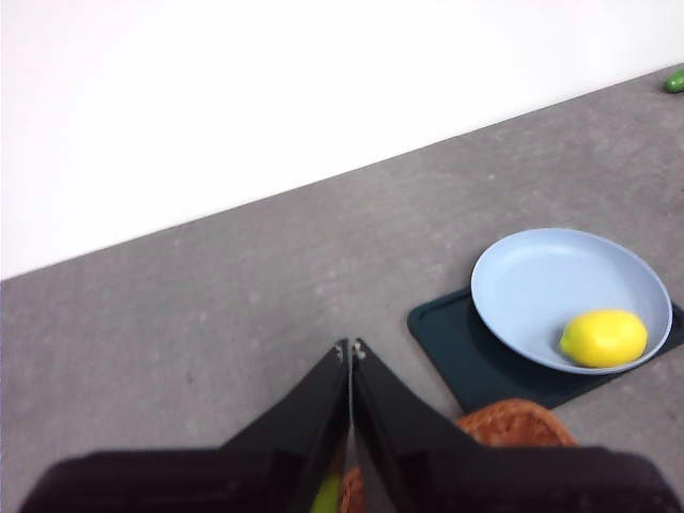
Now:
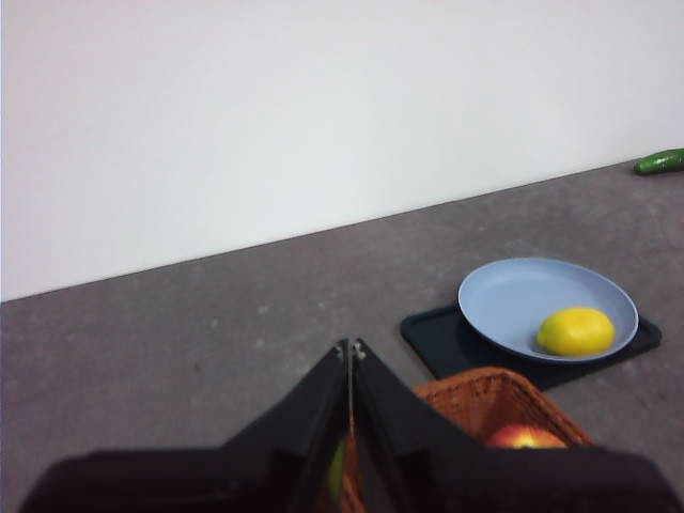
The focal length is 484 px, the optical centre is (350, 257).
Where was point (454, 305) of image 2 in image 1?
[465, 290]
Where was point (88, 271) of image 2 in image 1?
[55, 252]
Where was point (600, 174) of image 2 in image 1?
[624, 93]
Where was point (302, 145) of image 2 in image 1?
[284, 89]
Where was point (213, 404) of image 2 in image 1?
[211, 428]
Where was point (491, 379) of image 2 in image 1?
[515, 417]
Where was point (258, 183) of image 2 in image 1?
[235, 138]
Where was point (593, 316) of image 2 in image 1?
[624, 320]
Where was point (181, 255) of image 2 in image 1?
[157, 225]
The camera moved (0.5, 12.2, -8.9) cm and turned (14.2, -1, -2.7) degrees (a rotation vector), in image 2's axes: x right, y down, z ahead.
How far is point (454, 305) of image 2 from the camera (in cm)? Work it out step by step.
In image 1: (465, 290)
Lens distortion: small
Without the rotation = (465, 290) rotated by (-14.2, 1, 2.7) degrees = (475, 422)
Shift in y = 422 - 305 = 117 px
Pixels from centre = 422 - 257 = 165 px
Depth = (focal length * move down - pixels from centre * move ahead) / shift = (484 * 12.2 - 165 * (-8.9)) / 117 = (5904.8 - (-1468.5)) / 117 = 7373.3 / 117 = 63.0 cm
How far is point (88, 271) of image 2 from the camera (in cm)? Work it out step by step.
In image 1: (55, 252)
Lens distortion: small
Without the rotation = (55, 252) rotated by (-14.2, 1, 2.7) degrees = (57, 359)
Shift in y = 359 - 271 = 88 px
Pixels from centre = 359 - 257 = 102 px
Depth = (focal length * move down - pixels from centre * move ahead) / shift = (484 * 12.2 - 102 * (-8.9)) / 88 = (5904.8 - (-907.8)) / 88 = 6812.6 / 88 = 77.4 cm
